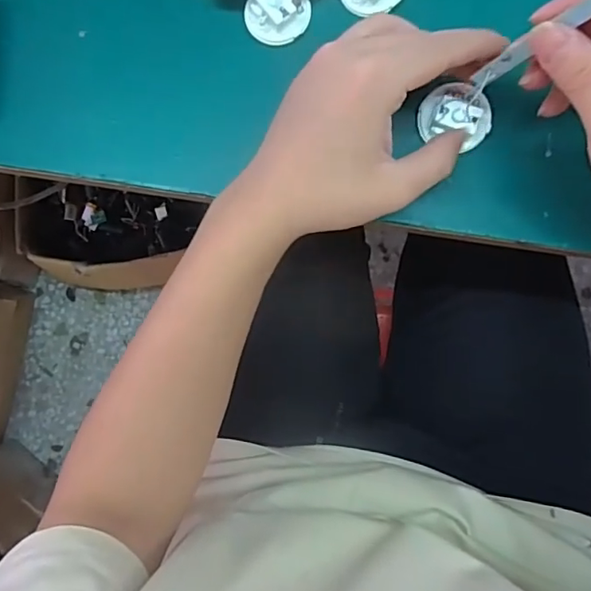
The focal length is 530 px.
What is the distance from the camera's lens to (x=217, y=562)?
310 mm

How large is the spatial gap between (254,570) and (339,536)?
2.44 inches

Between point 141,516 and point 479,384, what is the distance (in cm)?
31.0

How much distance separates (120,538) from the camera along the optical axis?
0.960ft

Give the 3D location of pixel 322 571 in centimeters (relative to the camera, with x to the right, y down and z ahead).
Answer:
(1.4, 16.2, 32.1)

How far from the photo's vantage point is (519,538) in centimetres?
39.1

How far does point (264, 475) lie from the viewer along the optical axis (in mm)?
399

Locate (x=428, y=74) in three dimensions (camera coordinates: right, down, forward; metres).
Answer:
(0.060, -0.103, 0.251)

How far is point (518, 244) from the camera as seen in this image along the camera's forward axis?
1.038 feet

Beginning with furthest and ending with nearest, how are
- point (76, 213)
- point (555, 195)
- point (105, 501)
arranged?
point (76, 213)
point (555, 195)
point (105, 501)

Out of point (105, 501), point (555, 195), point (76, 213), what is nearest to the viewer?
point (105, 501)

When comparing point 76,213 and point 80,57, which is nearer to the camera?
point 80,57

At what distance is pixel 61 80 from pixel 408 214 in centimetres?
23.2

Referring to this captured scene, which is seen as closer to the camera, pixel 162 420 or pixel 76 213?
pixel 162 420

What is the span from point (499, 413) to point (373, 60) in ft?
1.12

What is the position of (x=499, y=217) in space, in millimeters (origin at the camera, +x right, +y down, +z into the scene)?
(115, -46, 318)

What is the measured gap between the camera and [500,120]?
310 mm

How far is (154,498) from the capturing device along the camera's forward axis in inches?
11.89

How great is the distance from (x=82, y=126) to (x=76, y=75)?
32 millimetres

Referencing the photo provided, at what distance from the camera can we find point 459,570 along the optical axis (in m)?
0.32

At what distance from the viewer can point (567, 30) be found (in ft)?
0.76

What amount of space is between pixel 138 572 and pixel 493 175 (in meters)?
0.30
